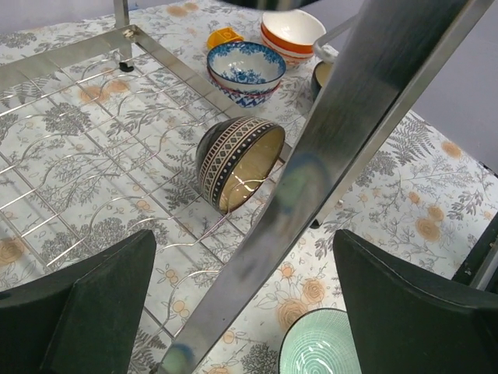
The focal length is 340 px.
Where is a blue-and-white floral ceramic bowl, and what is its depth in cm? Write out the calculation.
Location: (245, 65)
Edge pixels: (208, 56), (282, 77)
Span in pixels = √((282 − 208)² + (77 − 56)²) = 77 px
Real span ≈ 11.7 cm
Depth = focal length × real span / span in pixels = 340 × 11.7 / 77 = 51.7 cm
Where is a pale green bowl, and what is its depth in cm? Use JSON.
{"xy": [318, 352], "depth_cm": 32.9}
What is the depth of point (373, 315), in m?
0.10
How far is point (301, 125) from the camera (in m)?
0.56
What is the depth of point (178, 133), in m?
0.48
